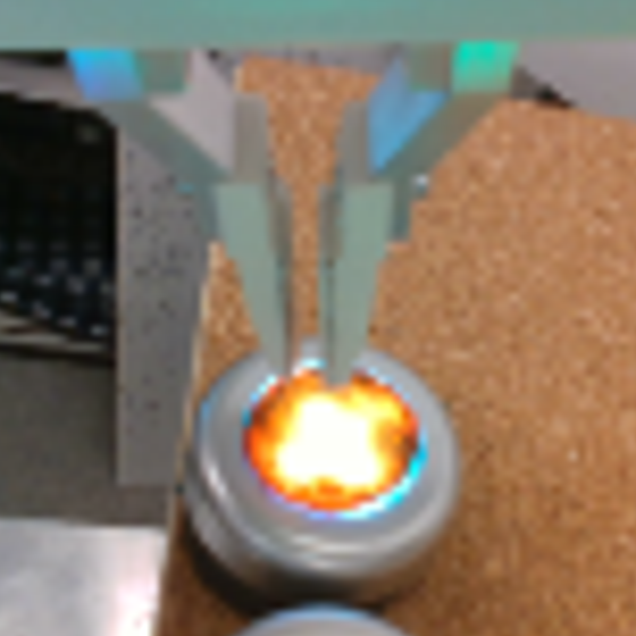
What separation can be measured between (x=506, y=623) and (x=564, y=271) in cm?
13.6

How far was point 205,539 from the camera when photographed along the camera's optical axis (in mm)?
209

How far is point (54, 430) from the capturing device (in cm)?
158.2

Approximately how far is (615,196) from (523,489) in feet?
0.478

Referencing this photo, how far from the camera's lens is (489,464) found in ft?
0.851

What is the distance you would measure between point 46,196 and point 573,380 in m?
1.627

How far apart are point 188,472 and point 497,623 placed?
90 millimetres

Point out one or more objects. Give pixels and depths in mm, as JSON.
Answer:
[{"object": "red light", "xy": [330, 447], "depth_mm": 206}]

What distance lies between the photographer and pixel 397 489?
0.206m

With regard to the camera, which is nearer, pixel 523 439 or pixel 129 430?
pixel 523 439

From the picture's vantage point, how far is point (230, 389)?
21.8cm

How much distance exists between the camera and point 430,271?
0.306 metres

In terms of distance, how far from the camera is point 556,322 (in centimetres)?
30.0

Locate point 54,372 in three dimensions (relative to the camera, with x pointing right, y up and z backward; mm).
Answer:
(-493, -102, -1664)

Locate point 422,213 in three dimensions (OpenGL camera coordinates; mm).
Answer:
(38, 39, -323)

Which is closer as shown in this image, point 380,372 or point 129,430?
point 380,372

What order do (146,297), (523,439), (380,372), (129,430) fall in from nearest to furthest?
(380,372), (523,439), (146,297), (129,430)

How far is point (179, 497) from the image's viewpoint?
0.235m
